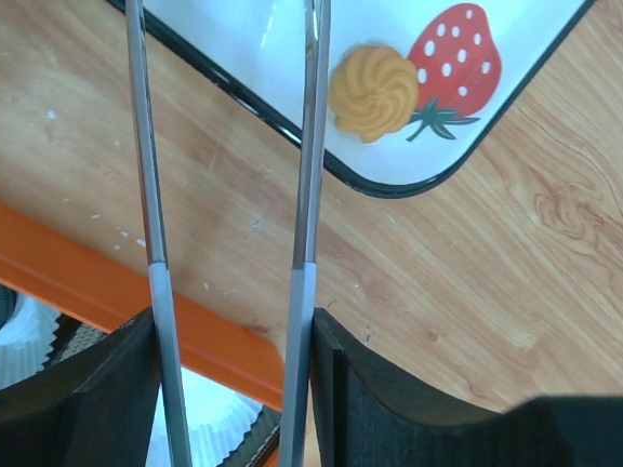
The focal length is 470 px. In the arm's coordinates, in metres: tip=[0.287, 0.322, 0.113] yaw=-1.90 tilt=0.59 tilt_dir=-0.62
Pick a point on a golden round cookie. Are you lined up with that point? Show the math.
Golden round cookie: at (374, 78)
Going straight down, the gripper lands at: (209, 242)
Offset right in the image ≈ 0.072 m
Offset up in the image ≈ 0.076 m
Image right, in the arm's axes = (cos(yaw), sin(yaw)) = (cos(-1.90), sin(-1.90)) = (-0.323, -0.946)
Image up, in the arm's axes = (-sin(yaw), cos(yaw)) = (0.946, -0.323)
Move = offset right × image right + offset up × image up = 0.072 × (-0.323, -0.946) + 0.076 × (0.946, -0.323) = (0.049, -0.093) m
Target = tip + move = (0.287, 0.322) + (0.049, -0.093) = (0.336, 0.229) m
Distance to move = √(0.049² + (-0.093)²) = 0.105 m
Lined up (within 0.02 m)? 0.105 ≥ 0.02, so no
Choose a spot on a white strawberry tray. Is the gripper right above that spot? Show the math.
White strawberry tray: at (476, 45)
Going straight down, the gripper lands at: (209, 242)
Offset right in the image ≈ 0.128 m
Offset up in the image ≈ 0.092 m
Image right, in the arm's axes = (cos(yaw), sin(yaw)) = (cos(-1.90), sin(-1.90)) = (-0.323, -0.946)
Image up, in the arm's axes = (-sin(yaw), cos(yaw)) = (0.946, -0.323)
Move = offset right × image right + offset up × image up = 0.128 × (-0.323, -0.946) + 0.092 × (0.946, -0.323) = (0.046, -0.151) m
Target = tip + move = (0.287, 0.322) + (0.046, -0.151) = (0.333, 0.171) m
Distance to move = √(0.046² + (-0.151)²) = 0.158 m
Lined up (within 0.02 m)? 0.158 ≥ 0.02, so no
